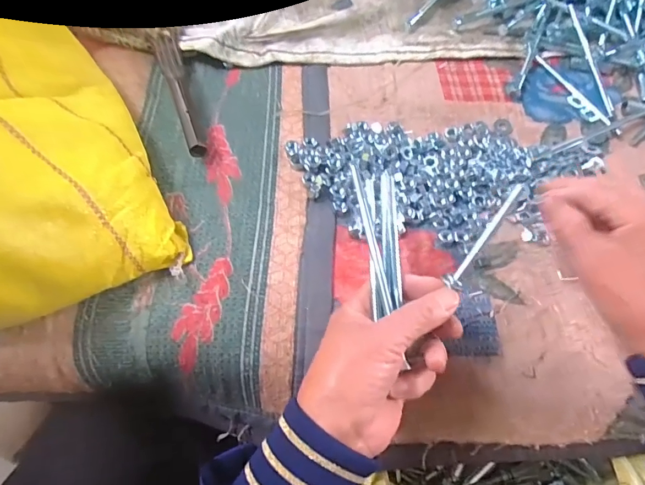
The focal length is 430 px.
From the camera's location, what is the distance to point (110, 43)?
1.547 ft

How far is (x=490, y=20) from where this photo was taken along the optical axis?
523mm

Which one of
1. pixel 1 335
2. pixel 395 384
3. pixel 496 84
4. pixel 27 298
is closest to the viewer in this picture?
pixel 395 384

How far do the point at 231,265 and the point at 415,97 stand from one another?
26.8cm

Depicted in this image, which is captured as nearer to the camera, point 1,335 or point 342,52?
point 1,335

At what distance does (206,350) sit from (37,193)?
15.8 centimetres

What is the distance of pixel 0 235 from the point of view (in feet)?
0.90

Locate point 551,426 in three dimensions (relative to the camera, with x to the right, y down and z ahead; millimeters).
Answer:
(179, 144, 339)

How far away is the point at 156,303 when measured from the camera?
0.33 metres

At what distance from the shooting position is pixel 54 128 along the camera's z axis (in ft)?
1.05

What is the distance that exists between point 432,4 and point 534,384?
0.44 meters

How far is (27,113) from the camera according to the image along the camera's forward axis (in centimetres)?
31.2

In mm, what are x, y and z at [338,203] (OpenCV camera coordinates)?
(14, -35, 388)

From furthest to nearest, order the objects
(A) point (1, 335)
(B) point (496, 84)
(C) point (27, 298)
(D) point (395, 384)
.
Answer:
(B) point (496, 84) → (A) point (1, 335) → (C) point (27, 298) → (D) point (395, 384)

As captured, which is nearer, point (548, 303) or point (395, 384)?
point (395, 384)

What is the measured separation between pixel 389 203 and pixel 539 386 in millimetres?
185

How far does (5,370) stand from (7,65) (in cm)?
24.0

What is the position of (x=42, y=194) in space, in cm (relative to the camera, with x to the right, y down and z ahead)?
(-19.0, -3.3, 29.4)

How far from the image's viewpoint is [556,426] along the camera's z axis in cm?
33.7

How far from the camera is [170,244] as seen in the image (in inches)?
13.49

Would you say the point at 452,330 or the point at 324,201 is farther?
the point at 324,201

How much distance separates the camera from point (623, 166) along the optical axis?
42.4cm

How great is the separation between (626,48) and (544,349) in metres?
0.37
